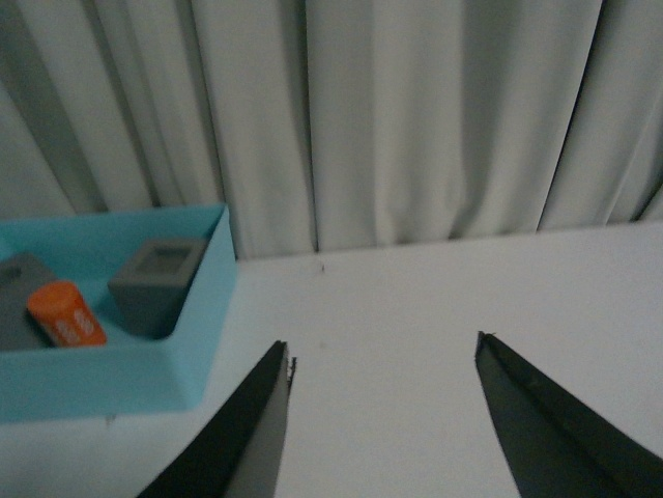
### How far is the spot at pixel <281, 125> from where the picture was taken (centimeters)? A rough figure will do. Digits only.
47

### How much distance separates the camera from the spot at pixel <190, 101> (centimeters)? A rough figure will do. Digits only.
45

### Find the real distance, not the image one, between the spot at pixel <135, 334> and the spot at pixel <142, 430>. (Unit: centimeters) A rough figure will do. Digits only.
12

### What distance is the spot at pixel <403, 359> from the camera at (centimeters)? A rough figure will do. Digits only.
43

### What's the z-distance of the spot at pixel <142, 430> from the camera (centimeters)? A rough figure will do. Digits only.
38

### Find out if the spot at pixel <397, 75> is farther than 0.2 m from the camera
Yes

